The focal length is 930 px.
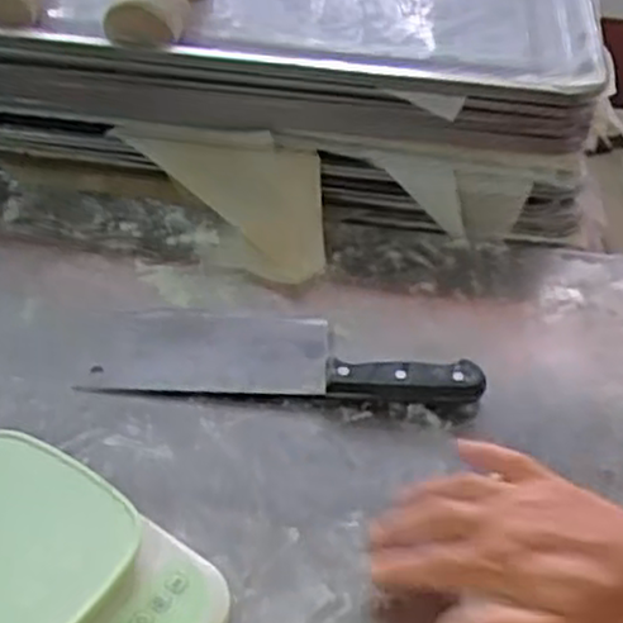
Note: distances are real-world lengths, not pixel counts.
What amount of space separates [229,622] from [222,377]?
7.07 inches

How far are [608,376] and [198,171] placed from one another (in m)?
0.379

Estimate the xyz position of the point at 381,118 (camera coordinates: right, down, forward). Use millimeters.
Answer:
(60, -165, 794)

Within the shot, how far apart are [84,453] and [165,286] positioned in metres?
0.164

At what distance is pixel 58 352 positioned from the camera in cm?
66.2

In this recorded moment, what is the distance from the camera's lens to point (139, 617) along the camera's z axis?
50.8cm

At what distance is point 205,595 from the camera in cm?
52.4

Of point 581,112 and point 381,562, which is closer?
point 381,562

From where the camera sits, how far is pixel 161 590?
1.708ft

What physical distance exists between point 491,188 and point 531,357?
0.599 feet

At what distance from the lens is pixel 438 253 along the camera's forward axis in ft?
2.544

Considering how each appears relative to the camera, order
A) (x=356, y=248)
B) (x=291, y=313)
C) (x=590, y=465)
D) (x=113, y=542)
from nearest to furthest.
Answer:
(x=113, y=542), (x=590, y=465), (x=291, y=313), (x=356, y=248)

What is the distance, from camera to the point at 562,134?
78.4cm

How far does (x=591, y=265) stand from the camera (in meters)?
0.765

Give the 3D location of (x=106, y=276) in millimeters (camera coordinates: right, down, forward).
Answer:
(-157, -27, 718)

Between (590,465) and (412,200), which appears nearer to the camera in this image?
(590,465)

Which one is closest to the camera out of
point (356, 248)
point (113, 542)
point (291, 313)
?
point (113, 542)

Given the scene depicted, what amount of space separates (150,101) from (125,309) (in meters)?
0.222

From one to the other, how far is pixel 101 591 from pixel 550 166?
1.672 ft

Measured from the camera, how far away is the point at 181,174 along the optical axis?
814 mm

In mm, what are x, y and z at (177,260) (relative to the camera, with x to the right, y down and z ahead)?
(-107, -41, 749)

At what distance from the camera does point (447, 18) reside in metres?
0.859

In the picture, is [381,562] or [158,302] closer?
[381,562]
